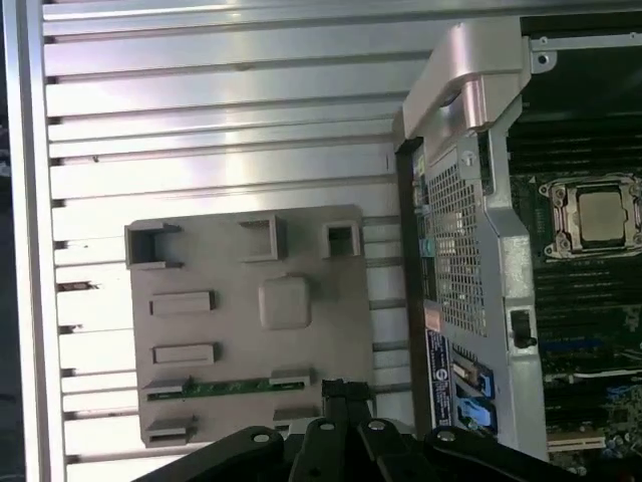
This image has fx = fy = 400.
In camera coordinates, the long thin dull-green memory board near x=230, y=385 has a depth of thirty-six centimetres.
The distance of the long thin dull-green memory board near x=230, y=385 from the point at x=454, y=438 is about twenty-eight centimetres.
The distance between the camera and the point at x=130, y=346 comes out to thirty-seven centimetres.
